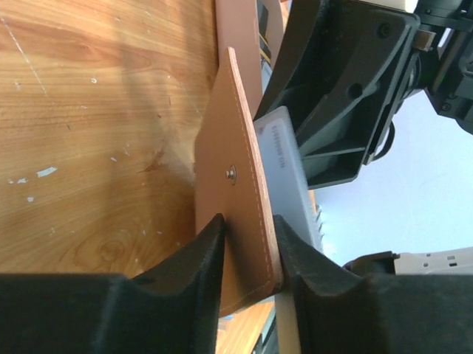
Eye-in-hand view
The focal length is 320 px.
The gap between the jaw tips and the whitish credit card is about 0.025m.
